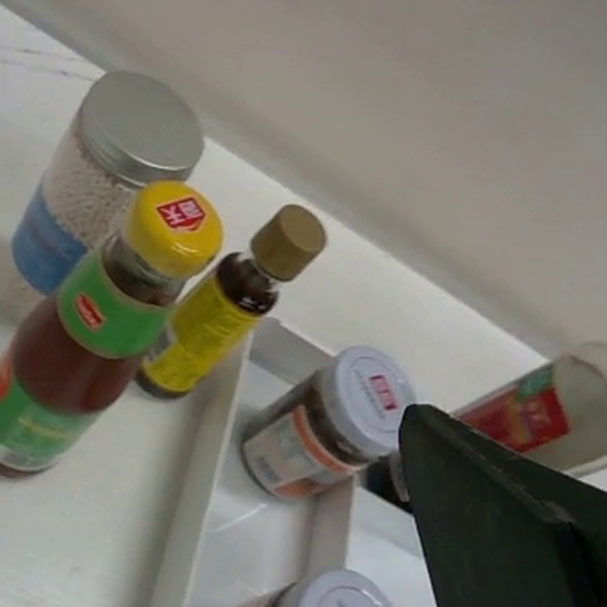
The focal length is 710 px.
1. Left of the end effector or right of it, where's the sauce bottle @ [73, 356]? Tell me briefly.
Should be left.
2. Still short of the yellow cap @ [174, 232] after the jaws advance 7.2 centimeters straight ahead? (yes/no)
yes
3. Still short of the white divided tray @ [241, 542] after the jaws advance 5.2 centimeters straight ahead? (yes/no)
yes
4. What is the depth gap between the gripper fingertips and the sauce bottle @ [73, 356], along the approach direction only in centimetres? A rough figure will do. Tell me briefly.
9 centimeters more.
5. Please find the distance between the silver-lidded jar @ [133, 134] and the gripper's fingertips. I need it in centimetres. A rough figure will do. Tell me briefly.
My estimate: 19 centimeters.
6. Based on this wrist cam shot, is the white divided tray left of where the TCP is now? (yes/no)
no
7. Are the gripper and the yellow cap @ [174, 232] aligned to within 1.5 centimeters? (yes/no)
no
